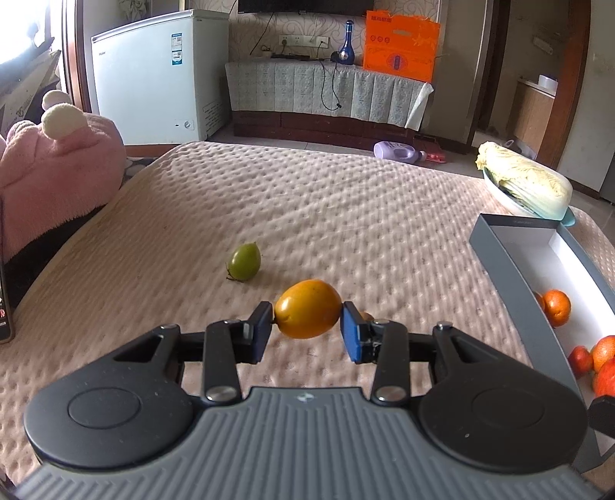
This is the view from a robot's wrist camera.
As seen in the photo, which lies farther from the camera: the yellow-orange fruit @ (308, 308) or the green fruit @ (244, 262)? The green fruit
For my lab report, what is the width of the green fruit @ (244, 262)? 0.029 m
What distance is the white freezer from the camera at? 1.306 m
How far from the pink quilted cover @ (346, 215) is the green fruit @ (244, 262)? 0.148 m
